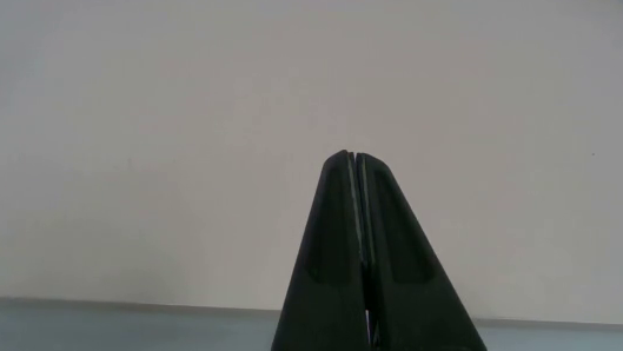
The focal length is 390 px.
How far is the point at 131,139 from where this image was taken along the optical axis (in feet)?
1.220

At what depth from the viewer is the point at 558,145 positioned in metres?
0.354

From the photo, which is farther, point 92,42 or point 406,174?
point 92,42

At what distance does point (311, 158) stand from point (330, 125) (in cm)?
4.1

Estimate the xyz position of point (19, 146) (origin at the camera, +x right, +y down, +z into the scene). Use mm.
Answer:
(-281, -28, 382)

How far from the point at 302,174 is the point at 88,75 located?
0.927 feet

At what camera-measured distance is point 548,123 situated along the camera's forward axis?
37.4 cm

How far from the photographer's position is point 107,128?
1.267ft

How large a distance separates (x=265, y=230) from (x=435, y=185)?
149 mm

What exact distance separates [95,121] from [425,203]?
331 millimetres

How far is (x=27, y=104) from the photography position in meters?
0.425

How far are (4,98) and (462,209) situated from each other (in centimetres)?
48.5

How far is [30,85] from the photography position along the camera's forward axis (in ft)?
1.460

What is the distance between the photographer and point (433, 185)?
0.330 metres

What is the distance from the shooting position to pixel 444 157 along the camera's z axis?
1.132ft

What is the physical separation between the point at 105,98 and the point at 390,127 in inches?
11.77

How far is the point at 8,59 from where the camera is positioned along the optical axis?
47.4cm

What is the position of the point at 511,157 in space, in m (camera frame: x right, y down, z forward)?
(0.183, -0.017, 0.345)

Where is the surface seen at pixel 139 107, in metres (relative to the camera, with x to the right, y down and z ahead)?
(-0.174, -0.069, 0.398)

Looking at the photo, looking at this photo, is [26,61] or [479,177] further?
[26,61]
